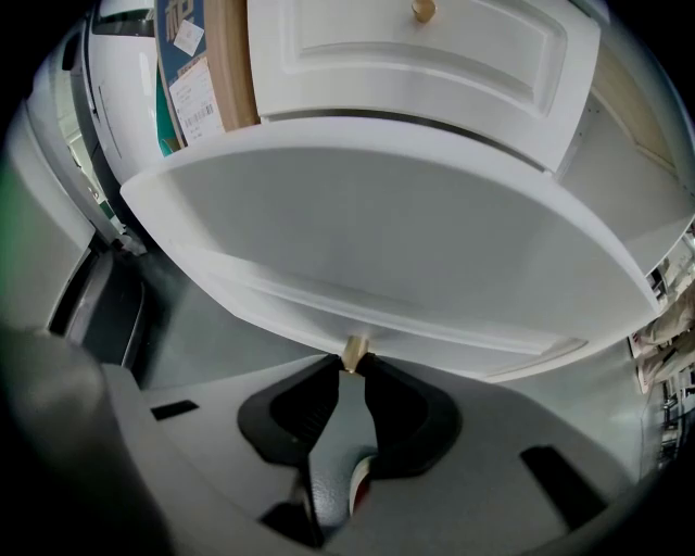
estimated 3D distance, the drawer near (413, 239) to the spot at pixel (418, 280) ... 2.0cm
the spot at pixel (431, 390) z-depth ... 6.1cm
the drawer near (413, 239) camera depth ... 5.3cm
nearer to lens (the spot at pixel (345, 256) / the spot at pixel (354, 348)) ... the spot at pixel (345, 256)
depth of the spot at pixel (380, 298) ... 7.9cm
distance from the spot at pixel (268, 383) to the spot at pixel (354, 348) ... 6.0cm
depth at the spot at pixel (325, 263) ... 7.3cm
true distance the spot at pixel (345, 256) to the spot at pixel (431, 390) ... 7.1cm
